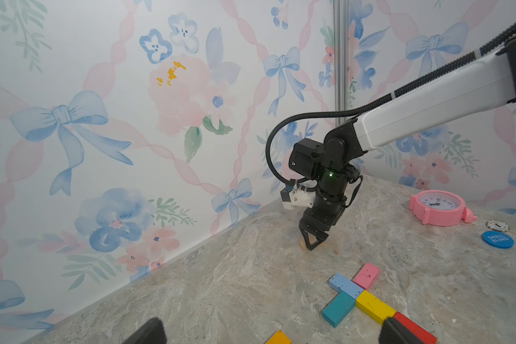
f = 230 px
gripper to the short yellow block @ <369, 303>: go left or go right? Right.
How far is it, along the gripper's heading, from the fingertips to the short yellow block @ <369, 303>, in meters? Approximately 0.216 m.
What distance lies between the light-blue block @ <342, 283> and the tips of the gripper, in meters? Approximately 0.387 m.
